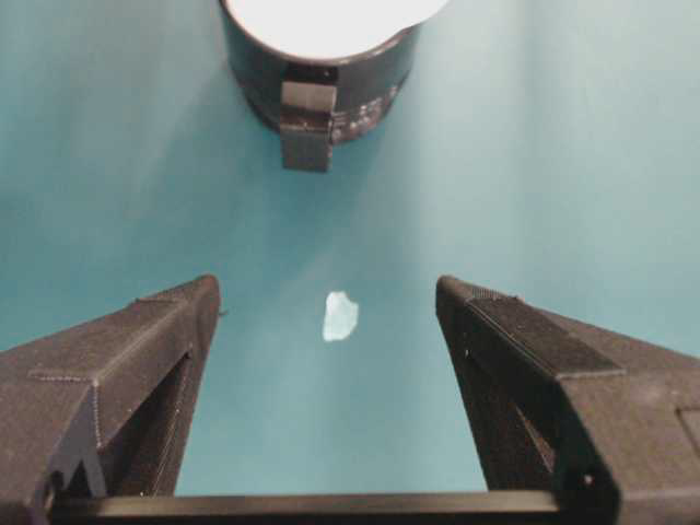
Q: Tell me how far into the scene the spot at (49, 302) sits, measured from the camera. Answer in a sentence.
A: Its depth is about 9.7in.
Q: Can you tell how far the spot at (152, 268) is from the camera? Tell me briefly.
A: 9.9in.
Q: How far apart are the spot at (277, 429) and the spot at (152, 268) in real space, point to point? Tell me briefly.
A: Somewhere around 2.9in.
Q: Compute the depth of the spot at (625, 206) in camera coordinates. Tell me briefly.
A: Around 10.5in.
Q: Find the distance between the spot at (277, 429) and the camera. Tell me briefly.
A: 9.4in.
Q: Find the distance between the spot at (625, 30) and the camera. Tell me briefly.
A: About 11.2in from the camera.
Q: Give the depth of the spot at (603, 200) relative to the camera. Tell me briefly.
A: About 10.5in.
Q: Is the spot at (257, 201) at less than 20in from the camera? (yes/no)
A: yes
